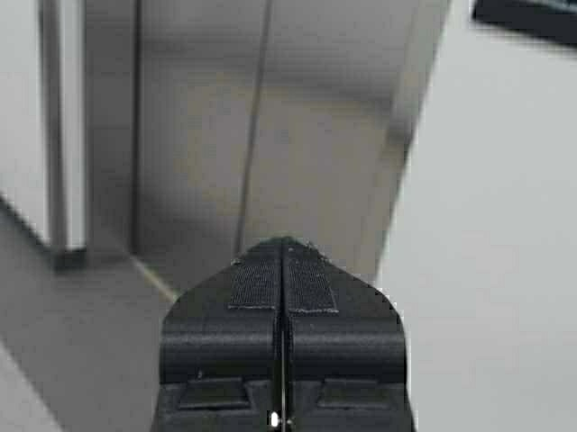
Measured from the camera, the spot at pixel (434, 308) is 0.867 meters away.
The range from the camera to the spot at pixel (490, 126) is 0.735 meters.
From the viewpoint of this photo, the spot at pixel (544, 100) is 0.680 meters away.
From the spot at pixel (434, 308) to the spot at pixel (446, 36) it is 0.376 meters.
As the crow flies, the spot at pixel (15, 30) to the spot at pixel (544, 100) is 1.561 meters.
